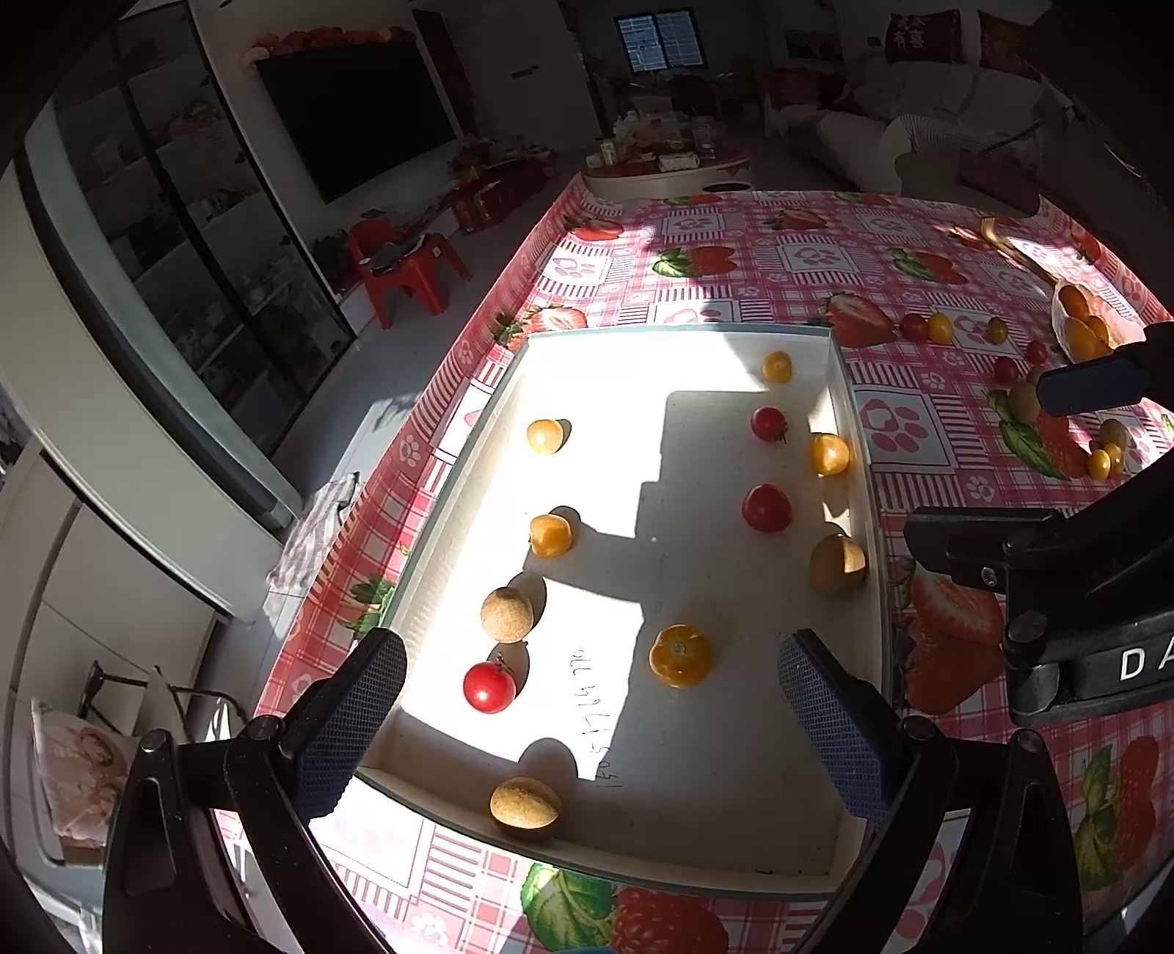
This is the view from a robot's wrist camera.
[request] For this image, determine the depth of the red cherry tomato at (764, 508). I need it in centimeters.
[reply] 19.4 centimeters
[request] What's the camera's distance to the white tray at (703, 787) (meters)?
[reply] 0.145 meters
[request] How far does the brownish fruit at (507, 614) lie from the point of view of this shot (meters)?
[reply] 0.187 meters
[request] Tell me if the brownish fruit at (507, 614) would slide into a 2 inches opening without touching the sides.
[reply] yes
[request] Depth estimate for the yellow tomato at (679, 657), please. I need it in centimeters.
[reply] 15.8 centimeters
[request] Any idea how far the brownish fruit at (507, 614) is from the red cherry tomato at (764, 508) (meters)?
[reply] 0.122 meters
